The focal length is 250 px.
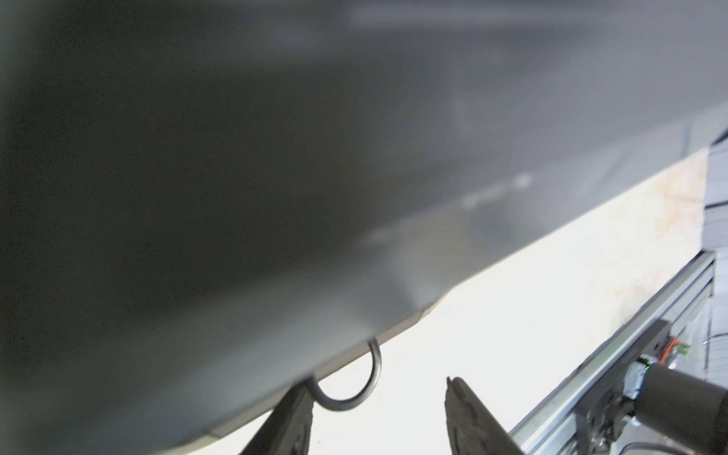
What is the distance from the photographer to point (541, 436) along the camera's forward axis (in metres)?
0.215

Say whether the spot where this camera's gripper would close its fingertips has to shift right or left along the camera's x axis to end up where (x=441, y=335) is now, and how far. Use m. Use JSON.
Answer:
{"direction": "right", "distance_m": 0.044}

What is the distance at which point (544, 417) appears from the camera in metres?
0.217

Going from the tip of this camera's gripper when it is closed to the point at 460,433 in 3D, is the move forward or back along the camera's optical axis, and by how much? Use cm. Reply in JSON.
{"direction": "back", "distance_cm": 2.0}

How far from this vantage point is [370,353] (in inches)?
5.12

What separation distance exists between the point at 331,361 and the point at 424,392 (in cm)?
6.5

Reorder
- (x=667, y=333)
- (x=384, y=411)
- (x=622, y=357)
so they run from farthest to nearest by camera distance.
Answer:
(x=667, y=333) > (x=622, y=357) > (x=384, y=411)

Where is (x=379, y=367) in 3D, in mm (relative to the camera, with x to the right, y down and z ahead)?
(6, 64, 129)

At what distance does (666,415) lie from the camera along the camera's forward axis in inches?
9.33

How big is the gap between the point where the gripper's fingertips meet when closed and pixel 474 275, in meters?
0.098

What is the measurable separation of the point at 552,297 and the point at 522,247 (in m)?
0.062

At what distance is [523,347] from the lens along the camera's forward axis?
0.640ft

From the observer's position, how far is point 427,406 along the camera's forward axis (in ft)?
0.499

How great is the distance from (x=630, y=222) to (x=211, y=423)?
15.24 inches

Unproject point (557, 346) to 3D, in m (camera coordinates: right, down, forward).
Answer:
(0.164, 0.092, 0.219)

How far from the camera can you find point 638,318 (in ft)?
0.956

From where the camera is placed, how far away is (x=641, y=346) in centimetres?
26.7

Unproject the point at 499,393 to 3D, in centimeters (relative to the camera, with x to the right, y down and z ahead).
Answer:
(9.7, 11.0, 18.6)

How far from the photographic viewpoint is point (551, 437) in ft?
0.736

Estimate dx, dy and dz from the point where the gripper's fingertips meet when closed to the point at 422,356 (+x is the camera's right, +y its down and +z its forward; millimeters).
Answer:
(31, 16, 51)

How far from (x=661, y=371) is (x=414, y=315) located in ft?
0.992

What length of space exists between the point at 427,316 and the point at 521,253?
90mm

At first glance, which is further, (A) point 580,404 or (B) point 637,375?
(B) point 637,375

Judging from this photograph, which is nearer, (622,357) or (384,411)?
(384,411)

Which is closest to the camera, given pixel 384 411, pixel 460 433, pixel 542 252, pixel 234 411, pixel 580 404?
pixel 460 433

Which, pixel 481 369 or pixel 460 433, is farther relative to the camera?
pixel 481 369

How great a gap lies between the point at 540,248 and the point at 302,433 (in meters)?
0.195
